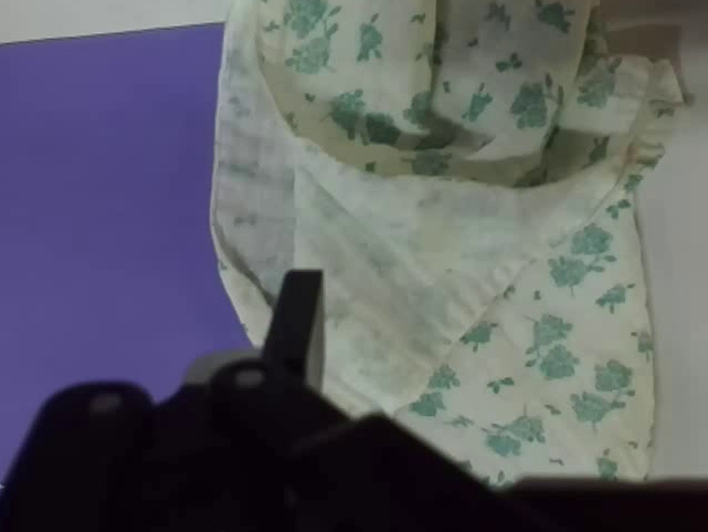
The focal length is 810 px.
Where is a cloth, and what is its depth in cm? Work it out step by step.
Location: (441, 139)
Endpoints: (216, 136), (659, 156)
Span in pixels = √((659 − 216)² + (156 − 136)²) = 443 px
Real span ≈ 15.7 cm
Depth = focal length × real span / span in pixels = 810 × 15.7 / 443 = 28.7 cm
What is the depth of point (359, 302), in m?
0.301
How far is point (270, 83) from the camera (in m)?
0.262
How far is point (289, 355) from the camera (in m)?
0.126
